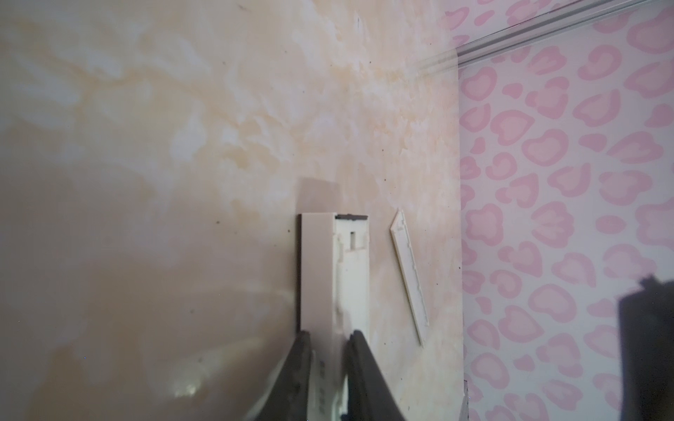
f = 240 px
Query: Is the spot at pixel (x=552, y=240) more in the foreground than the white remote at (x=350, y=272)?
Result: no
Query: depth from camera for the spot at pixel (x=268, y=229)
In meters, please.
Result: About 0.093m.
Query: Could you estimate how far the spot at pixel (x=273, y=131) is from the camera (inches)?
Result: About 3.8in from the camera.
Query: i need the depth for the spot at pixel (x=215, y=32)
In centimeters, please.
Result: Somewhere near 7.8cm.
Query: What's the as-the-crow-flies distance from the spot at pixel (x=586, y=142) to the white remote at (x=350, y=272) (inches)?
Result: They're about 24.8in apart.
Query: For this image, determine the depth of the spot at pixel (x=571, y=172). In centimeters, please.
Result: It's about 47.0cm away.
